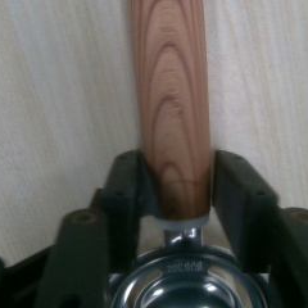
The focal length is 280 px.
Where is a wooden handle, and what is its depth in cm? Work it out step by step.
Pixel: (173, 96)
Opposite edges: (140, 111), (208, 106)
Apparent span = √((208 − 140)² + (111 − 106)²) = 68 px
Real span ≈ 2.1 cm
Depth = focal length × real span / apparent span = 280 × 2.1 / 68 = 8.6 cm
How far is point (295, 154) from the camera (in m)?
0.117
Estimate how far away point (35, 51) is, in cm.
10.5
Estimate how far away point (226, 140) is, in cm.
11.5
